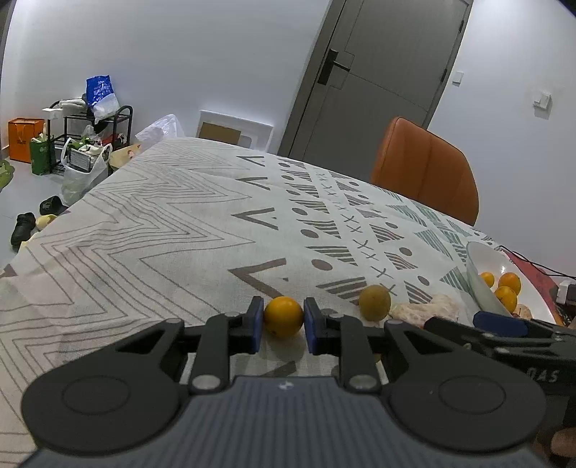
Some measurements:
1. Depth of the table at (x=151, y=230) from the viewer in cm? Roughly is fine. Tell me briefly.
19 cm.
2. Would the small orange at (x=283, y=316) be farther from the viewpoint than the spot at (x=194, y=207)? Write 1 for yes and 0 for no.
0
3. How much deeper does the spot at (x=199, y=123) sit in the image than the spot at (x=103, y=374) in cm? Roughly is fine. Tell me briefly.
By about 140 cm.
4. How far is the spot at (x=199, y=123) away from the small orange at (x=283, y=316) in cm? Roughly is fine. Tell me briefly.
About 160 cm.
5. What is the depth value of the spot at (x=255, y=232) in cm? Roughly is fine. Tell me briefly.
Around 23 cm.
6. How much distance separates the camera from the spot at (x=184, y=93) in cm? Roughly is fine. Answer in a sentence.
The spot at (x=184, y=93) sits about 137 cm away.
